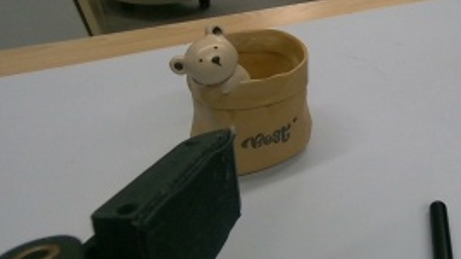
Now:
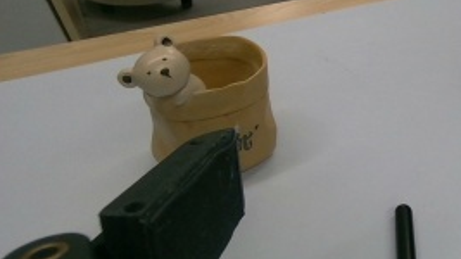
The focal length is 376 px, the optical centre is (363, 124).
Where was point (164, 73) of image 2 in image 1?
[215, 61]
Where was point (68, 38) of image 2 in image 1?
[90, 34]
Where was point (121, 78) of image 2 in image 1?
[173, 64]
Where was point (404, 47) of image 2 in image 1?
[431, 49]
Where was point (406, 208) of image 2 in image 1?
[441, 204]
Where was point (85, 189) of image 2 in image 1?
[124, 174]
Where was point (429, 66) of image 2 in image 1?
[456, 68]
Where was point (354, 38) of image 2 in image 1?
[382, 39]
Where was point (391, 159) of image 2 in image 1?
[422, 157]
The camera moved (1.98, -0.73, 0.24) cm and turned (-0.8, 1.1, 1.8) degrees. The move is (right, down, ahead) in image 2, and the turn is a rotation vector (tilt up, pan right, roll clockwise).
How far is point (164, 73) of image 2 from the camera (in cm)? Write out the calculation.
Match in image 1: (215, 61)
Lens distortion: small
With the camera's turn undone = (215, 61) rotated by (0.8, -1.1, -1.8) degrees = (204, 60)
Disparity in x = 204 - 164 = 40 px
Pixels from centre = 204 - 363 = -159 px
Depth = (focal length * move right - pixels from centre * move ahead) / disparity = (376 * 1.98 - (-159) * 0.24) / 40 = (744.48 - (-38.16)) / 40 = 782.64 / 40 = 19.6 cm
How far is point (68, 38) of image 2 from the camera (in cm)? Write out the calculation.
Match in image 1: (90, 34)
Lens distortion: small
With the camera's turn undone = (90, 34) rotated by (0.8, -1.1, -1.8) degrees = (75, 36)
Disparity in x = 75 - 68 = 7 px, too small to triangulate
Estimated depth ~ 121.9 cm
